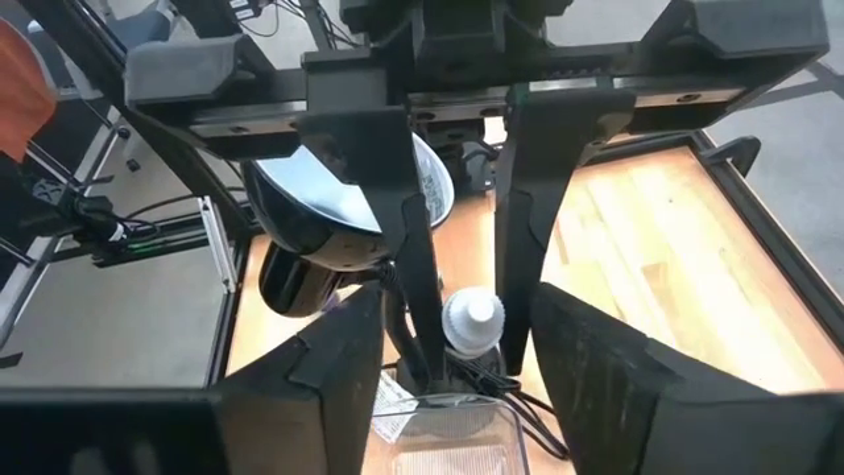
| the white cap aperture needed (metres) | 0.017 |
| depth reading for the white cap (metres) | 0.114 |
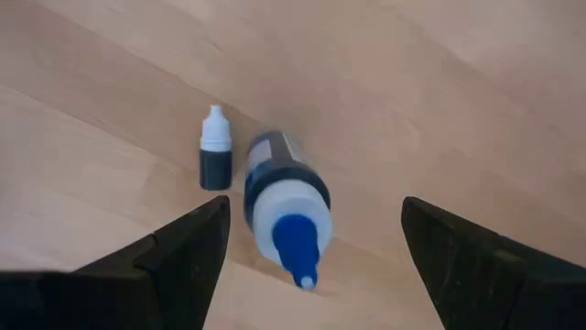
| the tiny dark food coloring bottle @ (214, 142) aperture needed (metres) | 0.017 |
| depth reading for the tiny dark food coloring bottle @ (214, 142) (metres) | 0.165 |
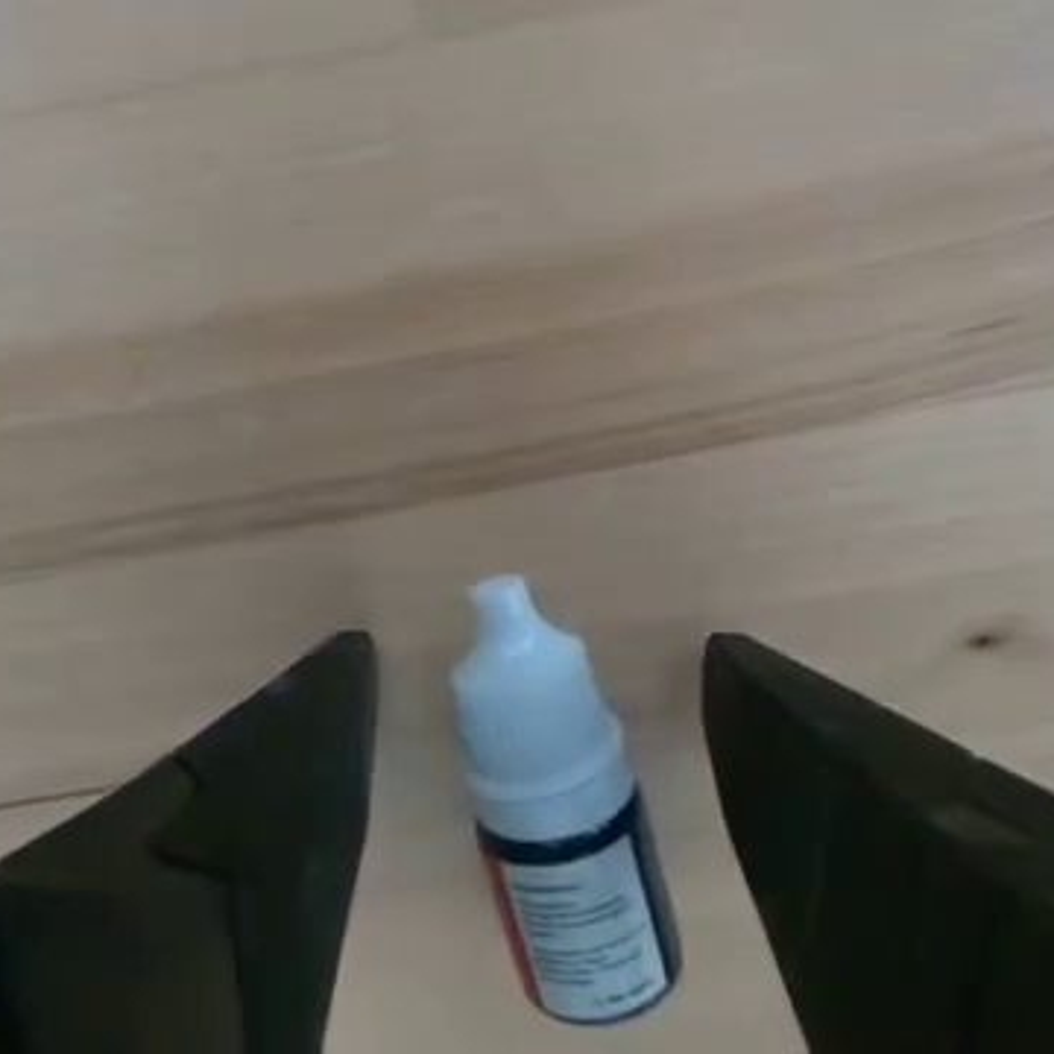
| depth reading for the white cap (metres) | 0.090 |
